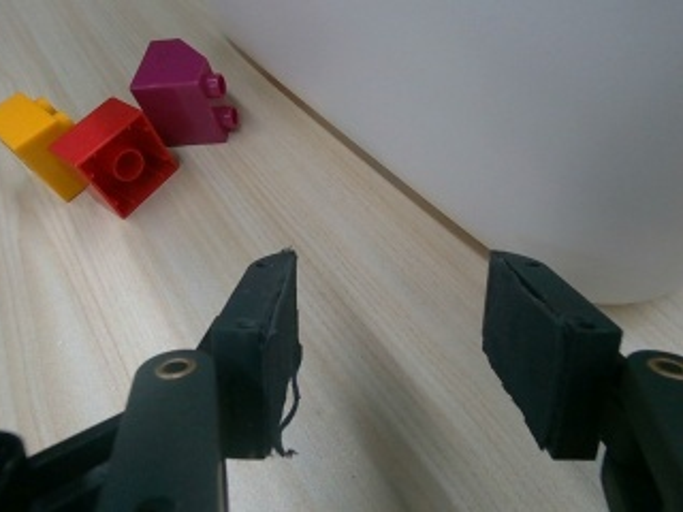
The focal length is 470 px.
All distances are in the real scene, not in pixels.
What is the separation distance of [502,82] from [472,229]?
0.183ft

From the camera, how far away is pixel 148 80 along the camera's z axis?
181 millimetres

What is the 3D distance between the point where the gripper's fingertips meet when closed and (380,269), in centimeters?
4.7

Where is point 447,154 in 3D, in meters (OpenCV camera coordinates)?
(0.030, -0.029, 0.131)

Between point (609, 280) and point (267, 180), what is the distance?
0.127 m

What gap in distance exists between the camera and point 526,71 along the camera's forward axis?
91 millimetres

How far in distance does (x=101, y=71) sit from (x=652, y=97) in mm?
256

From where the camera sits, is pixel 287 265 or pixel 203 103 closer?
pixel 287 265

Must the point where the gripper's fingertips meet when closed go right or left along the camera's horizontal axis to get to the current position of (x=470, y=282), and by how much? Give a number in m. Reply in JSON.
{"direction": "right", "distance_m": 0.031}

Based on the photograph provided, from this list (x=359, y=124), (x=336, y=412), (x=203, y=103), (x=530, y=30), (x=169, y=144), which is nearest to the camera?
(x=530, y=30)

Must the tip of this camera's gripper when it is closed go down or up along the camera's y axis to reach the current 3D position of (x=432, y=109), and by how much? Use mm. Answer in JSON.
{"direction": "up", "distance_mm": 46}

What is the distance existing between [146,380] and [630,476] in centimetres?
6.8

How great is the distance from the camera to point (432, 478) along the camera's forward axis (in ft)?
0.403

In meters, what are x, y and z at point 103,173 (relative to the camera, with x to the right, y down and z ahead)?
(-0.088, -0.030, 0.173)

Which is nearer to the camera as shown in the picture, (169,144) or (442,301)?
(442,301)

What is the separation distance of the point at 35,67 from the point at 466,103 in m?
0.255

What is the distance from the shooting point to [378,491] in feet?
0.403

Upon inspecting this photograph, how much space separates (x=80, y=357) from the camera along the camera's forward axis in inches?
6.16

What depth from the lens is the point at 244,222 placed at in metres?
0.178

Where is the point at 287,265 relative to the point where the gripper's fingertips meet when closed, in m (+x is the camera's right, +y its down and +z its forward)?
(-0.022, -0.005, -0.018)

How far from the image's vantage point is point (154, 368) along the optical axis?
0.227 ft

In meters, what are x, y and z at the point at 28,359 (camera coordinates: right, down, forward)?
(-0.106, 0.035, 0.159)

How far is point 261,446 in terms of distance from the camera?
0.242 feet

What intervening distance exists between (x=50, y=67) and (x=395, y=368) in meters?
0.251

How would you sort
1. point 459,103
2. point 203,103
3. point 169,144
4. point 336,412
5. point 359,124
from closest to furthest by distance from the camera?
point 459,103, point 336,412, point 359,124, point 203,103, point 169,144

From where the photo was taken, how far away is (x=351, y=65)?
0.143 meters
